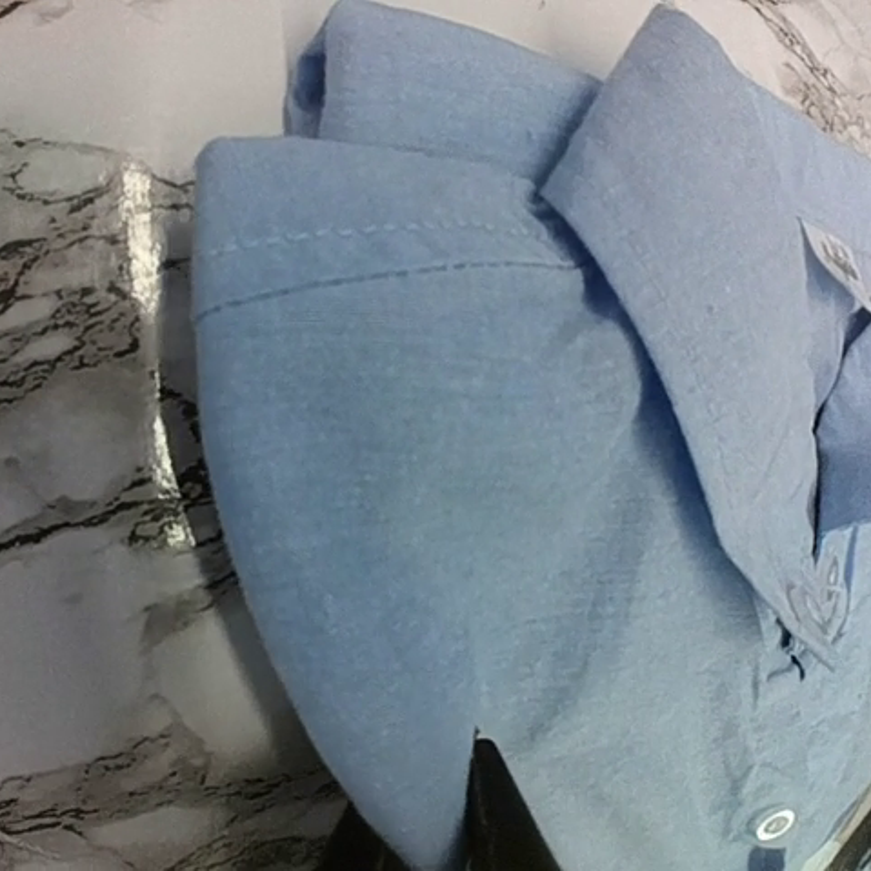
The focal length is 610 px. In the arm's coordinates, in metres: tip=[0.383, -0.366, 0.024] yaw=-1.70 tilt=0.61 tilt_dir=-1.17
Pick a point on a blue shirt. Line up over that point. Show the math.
Blue shirt: at (568, 444)
Spot straight below the gripper: (397, 727)
Error right in the picture ≈ 0.026 m
Error up in the picture ≈ 0.052 m
Picture right, in the arm's axes = (cos(yaw), sin(yaw)) = (cos(-1.70), sin(-1.70)) = (-0.129, -0.992)
Picture up, in the arm's axes = (-sin(yaw), cos(yaw)) = (0.992, -0.129)
Move = error right × picture right + error up × picture up = 0.026 × (-0.129, -0.992) + 0.052 × (0.992, -0.129) = (0.048, -0.033) m
Goal = tip + move = (0.383, -0.366) + (0.048, -0.033) = (0.431, -0.399) m
Distance to move = √(0.048² + (-0.033)²) = 0.058 m
Lined up before moving (within 0.02 m)? 0.058 ≥ 0.02, so no
